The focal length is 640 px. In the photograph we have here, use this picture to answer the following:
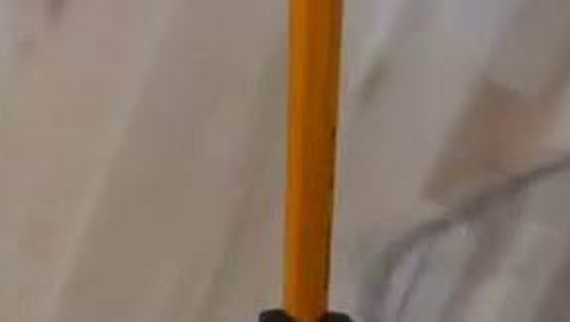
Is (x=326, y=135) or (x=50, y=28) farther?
(x=50, y=28)

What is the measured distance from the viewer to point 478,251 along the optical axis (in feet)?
0.962

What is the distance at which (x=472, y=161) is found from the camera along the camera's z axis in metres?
0.292

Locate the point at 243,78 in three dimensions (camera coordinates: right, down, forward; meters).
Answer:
(-0.019, -0.036, 0.290)

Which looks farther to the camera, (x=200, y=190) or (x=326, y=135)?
(x=200, y=190)

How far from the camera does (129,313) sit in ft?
0.960

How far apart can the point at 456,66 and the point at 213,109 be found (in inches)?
4.29

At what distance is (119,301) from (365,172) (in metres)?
0.129

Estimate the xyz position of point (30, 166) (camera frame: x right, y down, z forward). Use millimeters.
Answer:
(-117, 3, 290)

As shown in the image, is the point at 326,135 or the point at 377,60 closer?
the point at 326,135

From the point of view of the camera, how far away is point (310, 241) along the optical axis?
0.097 metres

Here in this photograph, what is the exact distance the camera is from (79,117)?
0.289 m

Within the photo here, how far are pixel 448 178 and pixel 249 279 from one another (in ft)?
0.333

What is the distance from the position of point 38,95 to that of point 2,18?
0.037 metres

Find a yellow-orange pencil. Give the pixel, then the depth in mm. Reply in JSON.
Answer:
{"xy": [310, 151], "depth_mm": 94}

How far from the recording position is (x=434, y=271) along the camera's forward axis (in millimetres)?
293

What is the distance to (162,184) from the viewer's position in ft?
0.955

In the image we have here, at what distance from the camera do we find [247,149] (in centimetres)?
29.1
